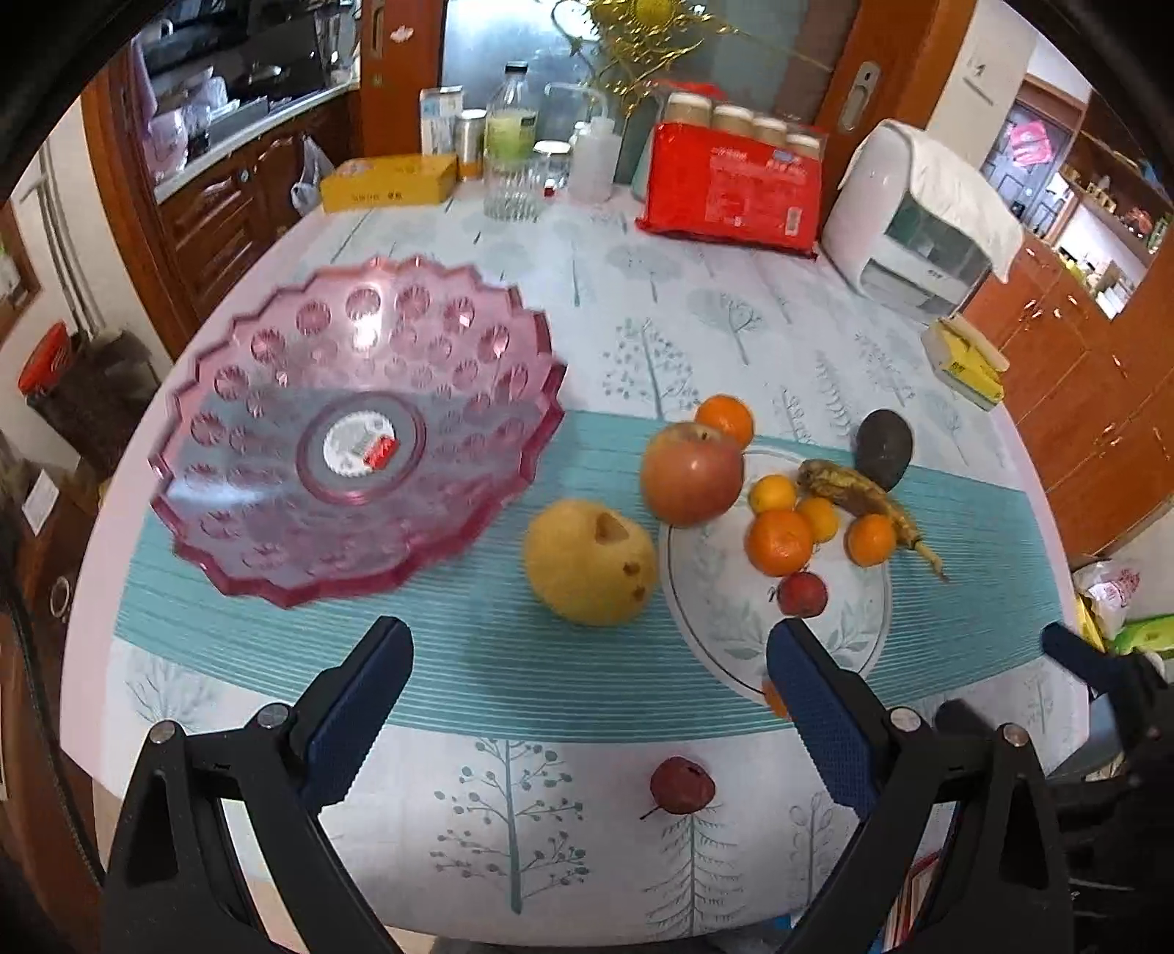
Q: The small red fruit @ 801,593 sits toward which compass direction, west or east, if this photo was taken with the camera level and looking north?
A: East
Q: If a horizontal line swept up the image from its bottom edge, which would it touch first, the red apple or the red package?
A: The red apple
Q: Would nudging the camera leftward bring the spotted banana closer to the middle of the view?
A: No
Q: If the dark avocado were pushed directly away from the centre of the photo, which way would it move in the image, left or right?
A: Right
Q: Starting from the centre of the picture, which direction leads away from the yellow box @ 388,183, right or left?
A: Right
